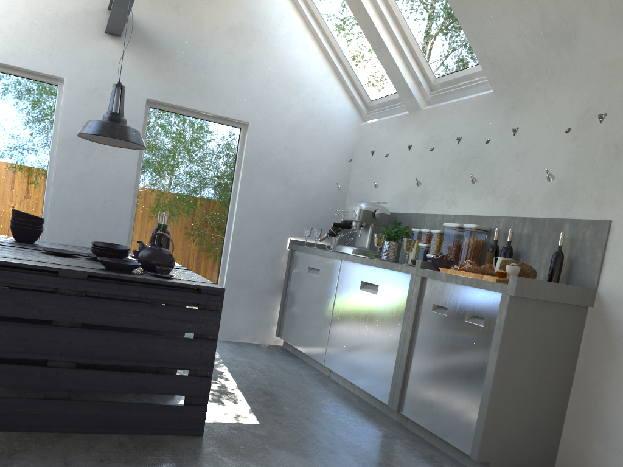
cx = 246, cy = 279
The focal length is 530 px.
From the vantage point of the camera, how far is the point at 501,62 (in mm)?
3541

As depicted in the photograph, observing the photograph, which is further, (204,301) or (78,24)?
(78,24)

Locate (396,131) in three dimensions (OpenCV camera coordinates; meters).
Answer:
(1.38, -1.34, 4.82)

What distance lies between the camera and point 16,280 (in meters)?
2.41

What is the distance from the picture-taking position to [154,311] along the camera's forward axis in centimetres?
264

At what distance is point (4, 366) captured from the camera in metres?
2.44

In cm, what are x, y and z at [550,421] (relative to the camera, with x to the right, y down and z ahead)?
(168, 79, 294)

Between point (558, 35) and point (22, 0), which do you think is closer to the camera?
point (558, 35)

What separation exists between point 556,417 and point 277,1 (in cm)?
418

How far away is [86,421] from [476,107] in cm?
343

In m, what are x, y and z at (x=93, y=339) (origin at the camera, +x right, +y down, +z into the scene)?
(-0.74, 0.29, 2.56)

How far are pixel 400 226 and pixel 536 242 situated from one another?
127 centimetres

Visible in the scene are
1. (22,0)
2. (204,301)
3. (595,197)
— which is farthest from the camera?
(22,0)

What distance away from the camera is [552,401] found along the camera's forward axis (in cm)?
292

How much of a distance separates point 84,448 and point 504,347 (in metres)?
2.15

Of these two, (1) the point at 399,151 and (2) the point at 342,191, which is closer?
(1) the point at 399,151

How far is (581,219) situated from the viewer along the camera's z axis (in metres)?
3.00

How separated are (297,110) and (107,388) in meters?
3.60

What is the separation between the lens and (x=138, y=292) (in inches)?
102

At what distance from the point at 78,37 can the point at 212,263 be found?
228 centimetres

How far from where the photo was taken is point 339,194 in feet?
18.0

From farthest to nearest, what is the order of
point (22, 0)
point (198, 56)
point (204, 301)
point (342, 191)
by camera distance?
point (342, 191), point (198, 56), point (22, 0), point (204, 301)

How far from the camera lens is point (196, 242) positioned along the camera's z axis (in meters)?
5.13
